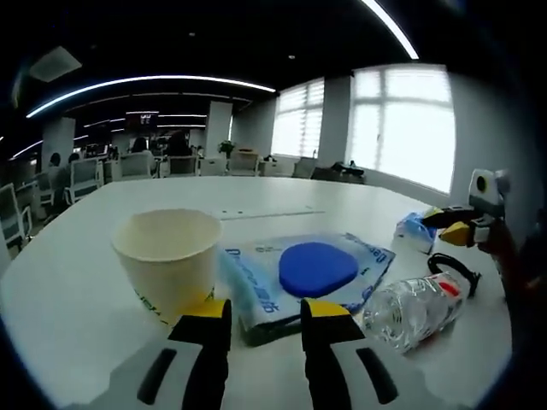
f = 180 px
Seen from the camera, the spot at (373,131) lies further off than the spot at (128,161) by about 1.1 feet.
Checking the spot at (275,279) against the spot at (396,141), the farther from the camera turns out to be the spot at (396,141).
In this image, the depth of the spot at (145,198) is roughly 1.4 feet.
From the lens, the spot at (273,123) is about 14.0 feet away.
Judging by eye, the spot at (210,131) is 14.9 feet from the camera.
Measured in 3D, the distance from the spot at (145,198) to the spot at (128,161) is 7.0 feet.
